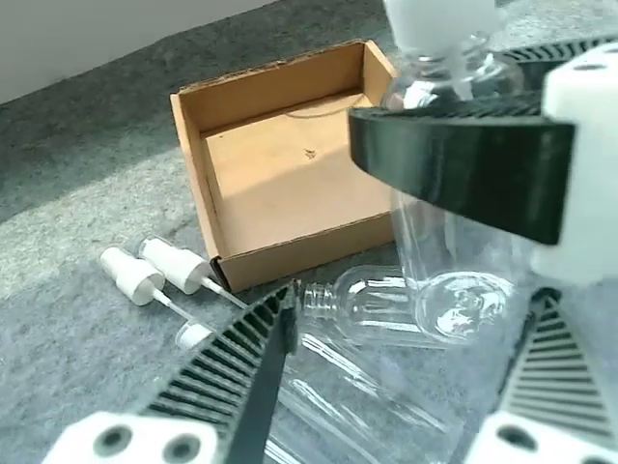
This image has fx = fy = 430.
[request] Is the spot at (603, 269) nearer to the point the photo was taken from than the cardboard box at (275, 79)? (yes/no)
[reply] Yes
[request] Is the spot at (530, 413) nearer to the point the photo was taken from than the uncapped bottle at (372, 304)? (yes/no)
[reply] Yes
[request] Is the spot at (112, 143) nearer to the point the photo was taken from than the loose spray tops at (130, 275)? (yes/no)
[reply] No
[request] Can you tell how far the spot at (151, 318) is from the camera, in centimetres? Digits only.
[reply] 25.9
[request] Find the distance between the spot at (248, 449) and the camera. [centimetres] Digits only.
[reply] 8.8
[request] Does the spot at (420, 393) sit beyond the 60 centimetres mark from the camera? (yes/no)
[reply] No
